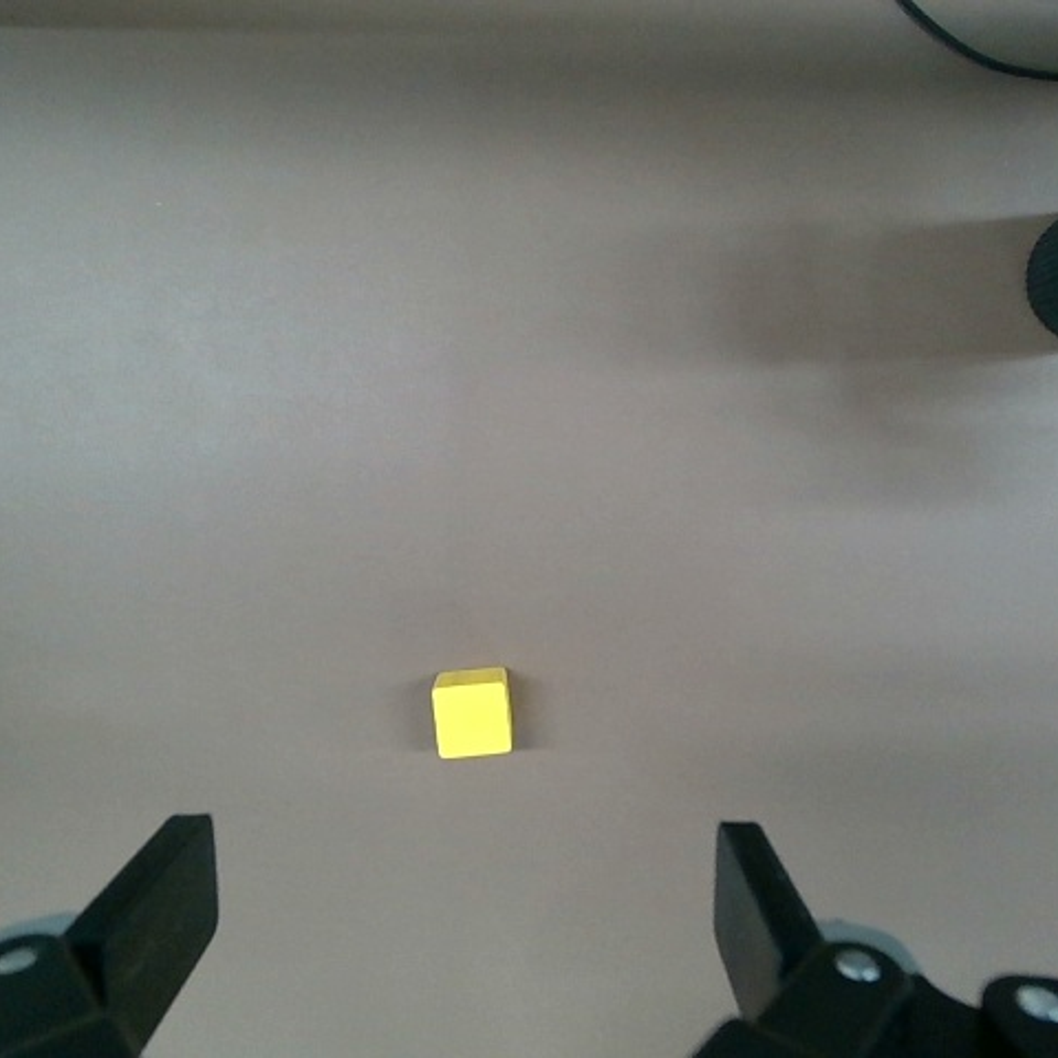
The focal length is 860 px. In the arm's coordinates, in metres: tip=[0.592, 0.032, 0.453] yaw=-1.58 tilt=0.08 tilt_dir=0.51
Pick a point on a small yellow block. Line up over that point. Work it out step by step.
Small yellow block: at (468, 699)
Spot straight below the gripper: (535, 586)
Error right in the picture ≈ -0.044 m
Error up in the picture ≈ -0.071 m
Picture right, in the arm's axes = (cos(yaw), sin(yaw)) = (cos(-1.58), sin(-1.58)) = (-0.009, -1.000)
Picture up, in the arm's axes = (-sin(yaw), cos(yaw)) = (1.000, -0.009)
Move = error right × picture right + error up × picture up = -0.044 × (-0.009, -1.000) + (-0.071) × (1.000, -0.009) = (-0.071, 0.045) m
New position = tip + move = (0.592, 0.032) + (-0.071, 0.045) = (0.521, 0.077) m
Length of the move = √((-0.071)² + 0.045²) = 0.084 m
Lined up before moving (within 0.02 m)? 0.084 ≥ 0.02, so no
